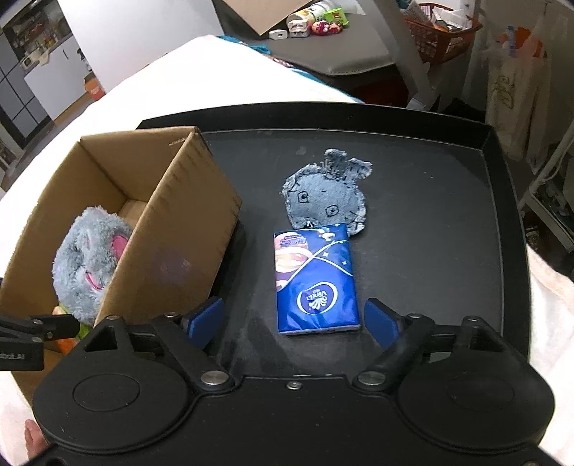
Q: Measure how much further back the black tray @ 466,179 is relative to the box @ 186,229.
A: around 6.1 cm
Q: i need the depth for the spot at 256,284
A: around 19.5 cm
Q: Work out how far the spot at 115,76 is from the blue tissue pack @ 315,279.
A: around 164.2 cm
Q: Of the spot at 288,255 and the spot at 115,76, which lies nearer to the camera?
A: the spot at 288,255
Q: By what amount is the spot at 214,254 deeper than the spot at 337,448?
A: around 13.8 cm
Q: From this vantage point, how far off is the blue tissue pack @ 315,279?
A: around 16.5 cm
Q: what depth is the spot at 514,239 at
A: around 15.4 cm
